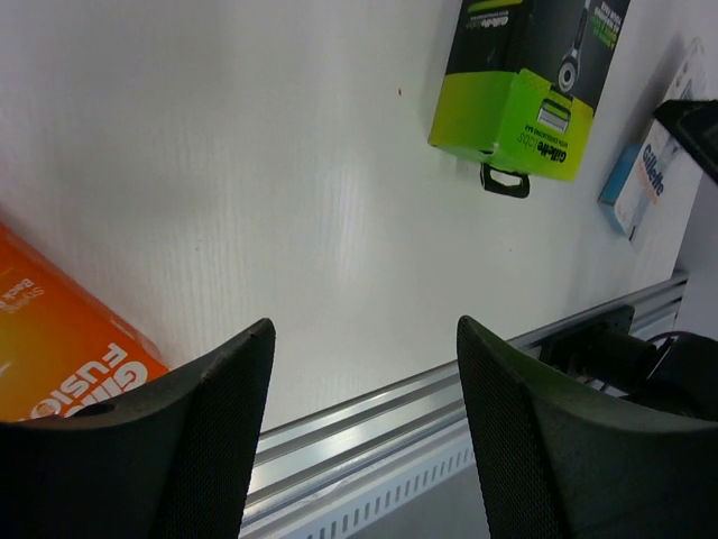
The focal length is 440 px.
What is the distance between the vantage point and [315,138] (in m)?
0.237

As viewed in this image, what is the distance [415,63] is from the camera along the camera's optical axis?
0.261 meters

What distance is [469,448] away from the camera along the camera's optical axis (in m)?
0.432

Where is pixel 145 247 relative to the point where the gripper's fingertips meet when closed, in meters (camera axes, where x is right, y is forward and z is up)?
(-0.100, 0.053, 0.030)

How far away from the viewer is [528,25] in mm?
233

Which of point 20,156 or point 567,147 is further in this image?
point 567,147

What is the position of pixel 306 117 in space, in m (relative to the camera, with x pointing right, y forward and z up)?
(-0.031, 0.230, 0.081)

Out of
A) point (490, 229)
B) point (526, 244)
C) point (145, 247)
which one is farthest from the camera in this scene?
point (526, 244)

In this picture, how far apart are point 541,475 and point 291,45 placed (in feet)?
0.696

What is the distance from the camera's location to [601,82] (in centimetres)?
28.9

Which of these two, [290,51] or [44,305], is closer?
[44,305]

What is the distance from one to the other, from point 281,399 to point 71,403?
12.1 cm

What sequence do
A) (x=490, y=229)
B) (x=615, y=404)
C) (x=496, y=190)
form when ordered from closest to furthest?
(x=615, y=404) < (x=496, y=190) < (x=490, y=229)

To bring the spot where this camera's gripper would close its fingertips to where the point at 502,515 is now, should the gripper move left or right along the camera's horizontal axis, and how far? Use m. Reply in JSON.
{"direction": "right", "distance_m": 0.033}

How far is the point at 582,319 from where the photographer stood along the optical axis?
0.498 meters

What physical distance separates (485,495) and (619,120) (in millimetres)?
432

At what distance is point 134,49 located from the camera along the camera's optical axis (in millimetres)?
176

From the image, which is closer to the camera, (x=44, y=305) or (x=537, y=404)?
(x=537, y=404)

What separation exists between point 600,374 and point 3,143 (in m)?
0.540

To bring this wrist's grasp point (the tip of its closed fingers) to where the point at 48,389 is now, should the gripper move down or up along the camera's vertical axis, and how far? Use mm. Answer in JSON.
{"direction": "down", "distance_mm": 29}

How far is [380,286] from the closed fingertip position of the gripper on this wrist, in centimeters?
15.1

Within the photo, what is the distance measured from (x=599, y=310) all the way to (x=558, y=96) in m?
0.340

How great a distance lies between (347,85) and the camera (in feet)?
0.784

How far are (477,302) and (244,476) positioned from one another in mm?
289

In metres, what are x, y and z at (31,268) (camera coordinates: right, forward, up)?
(-0.123, 0.160, 0.001)

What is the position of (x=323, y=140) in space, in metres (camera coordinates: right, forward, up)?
(-0.023, 0.240, 0.071)

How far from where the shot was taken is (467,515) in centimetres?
48.1
